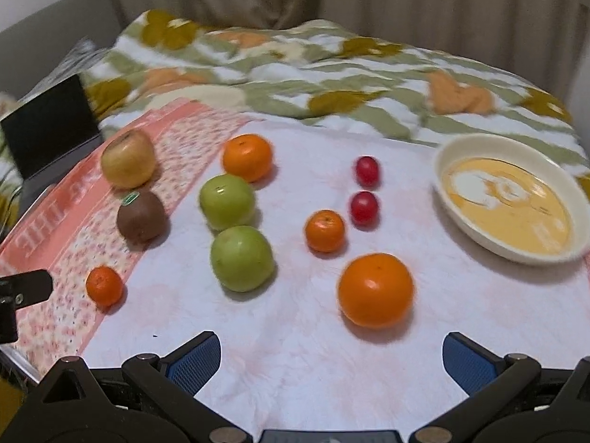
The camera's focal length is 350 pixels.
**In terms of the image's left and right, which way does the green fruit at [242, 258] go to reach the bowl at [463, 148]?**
right

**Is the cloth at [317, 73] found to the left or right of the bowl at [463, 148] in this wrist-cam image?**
left

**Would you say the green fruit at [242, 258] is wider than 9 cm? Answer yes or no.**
no

